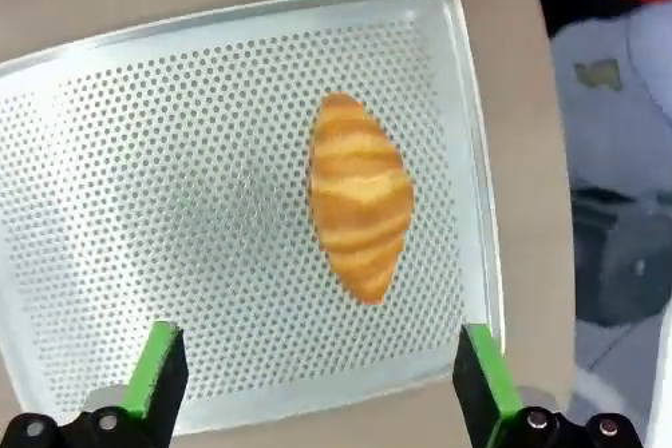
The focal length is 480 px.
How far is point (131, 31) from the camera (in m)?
0.312
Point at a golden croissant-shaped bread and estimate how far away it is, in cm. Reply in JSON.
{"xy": [359, 197], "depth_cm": 30.5}
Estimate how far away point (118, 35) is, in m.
0.313
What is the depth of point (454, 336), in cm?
37.9
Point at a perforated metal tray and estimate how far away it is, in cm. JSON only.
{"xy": [94, 202], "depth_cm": 32.9}
